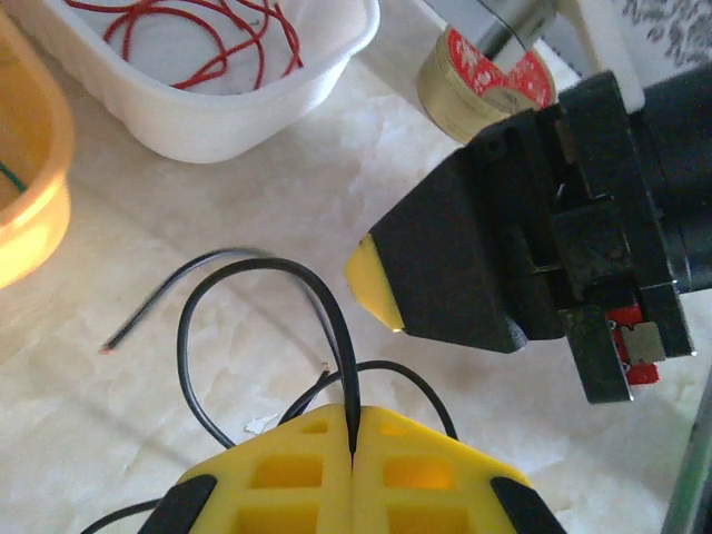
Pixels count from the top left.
**Question:** between the point at [306, 378] and the point at [67, 486] which is further from camera
**Answer:** The point at [306, 378]

**Question:** between the point at [446, 187] and the point at [334, 292] which is further from camera
**Answer:** The point at [334, 292]

**Question:** between the point at [395, 193] and the point at [518, 347] which is further from camera
**Answer:** The point at [395, 193]

**Question:** How much distance separates the camera from the point at [507, 180]?
**Answer:** 11.2 cm

**Question:** Estimate how far the point at [67, 486] lies from the point at [334, 292] in the physical scene.
**Answer:** 14.6 cm

